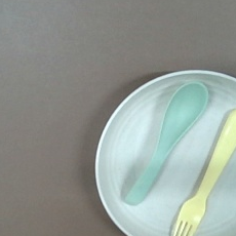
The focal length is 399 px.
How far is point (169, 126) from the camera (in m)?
0.409
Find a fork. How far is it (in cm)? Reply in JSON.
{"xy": [208, 181], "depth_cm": 42.9}
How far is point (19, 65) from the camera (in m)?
0.402
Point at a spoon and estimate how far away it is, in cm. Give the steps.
Position in the image: (165, 145)
Edges: (137, 205), (198, 83)
Size in pixels = sqrt((198 - 137)^2 + (205 - 83)^2) = 136 px
True size: about 14.5 cm
Depth = focal length * true size / size in pixels = 399 * 14.5 / 136 = 42.5 cm
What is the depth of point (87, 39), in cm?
39.7
